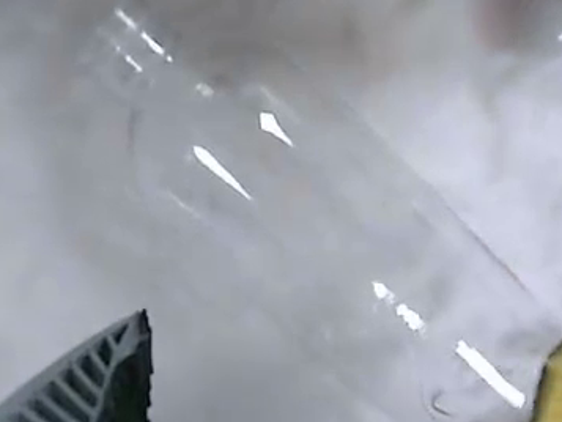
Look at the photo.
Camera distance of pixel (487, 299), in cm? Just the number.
18.7
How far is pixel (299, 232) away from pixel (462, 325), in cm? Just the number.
5.0
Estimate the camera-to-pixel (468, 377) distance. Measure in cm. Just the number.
19.1
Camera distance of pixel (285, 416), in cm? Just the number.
18.2
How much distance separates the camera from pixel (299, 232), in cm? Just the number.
17.1
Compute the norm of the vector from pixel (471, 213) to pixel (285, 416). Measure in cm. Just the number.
6.8
